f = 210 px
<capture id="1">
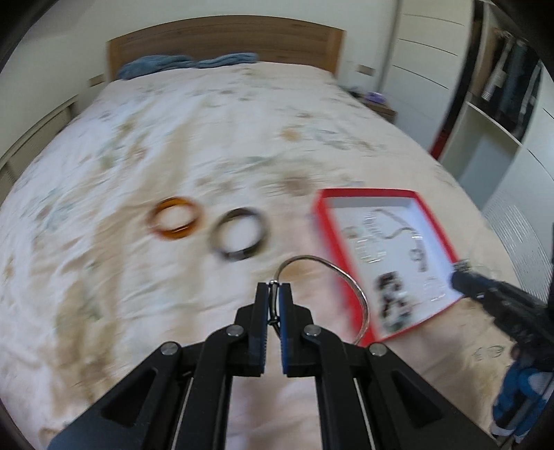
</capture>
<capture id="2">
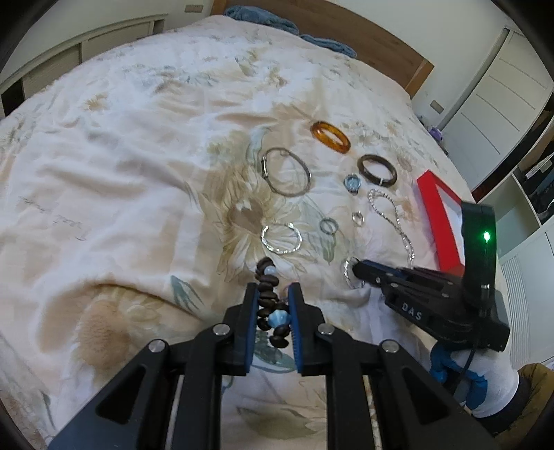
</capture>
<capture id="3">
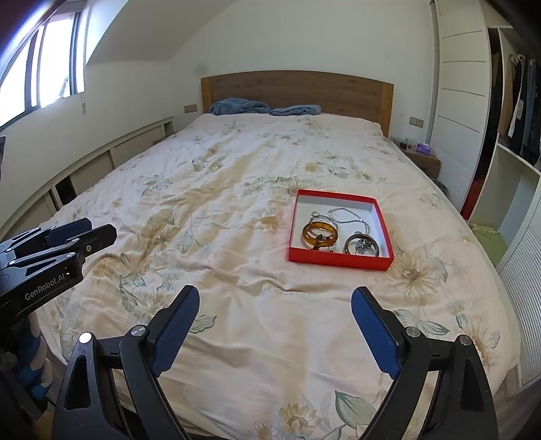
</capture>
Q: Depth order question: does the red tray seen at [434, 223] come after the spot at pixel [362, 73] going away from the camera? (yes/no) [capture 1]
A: no
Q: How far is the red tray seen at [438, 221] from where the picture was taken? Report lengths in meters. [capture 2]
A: 0.279 metres
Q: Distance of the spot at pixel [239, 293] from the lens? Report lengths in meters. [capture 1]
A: 0.223 metres
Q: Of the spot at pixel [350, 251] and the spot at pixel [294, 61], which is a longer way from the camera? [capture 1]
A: the spot at pixel [294, 61]
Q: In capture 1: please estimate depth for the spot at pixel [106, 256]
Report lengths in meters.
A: 0.210 metres
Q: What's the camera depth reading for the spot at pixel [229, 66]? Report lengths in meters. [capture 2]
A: 0.359 metres
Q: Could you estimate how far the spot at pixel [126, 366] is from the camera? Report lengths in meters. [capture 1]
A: 0.151 metres
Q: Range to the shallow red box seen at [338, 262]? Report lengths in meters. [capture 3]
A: 0.369 metres
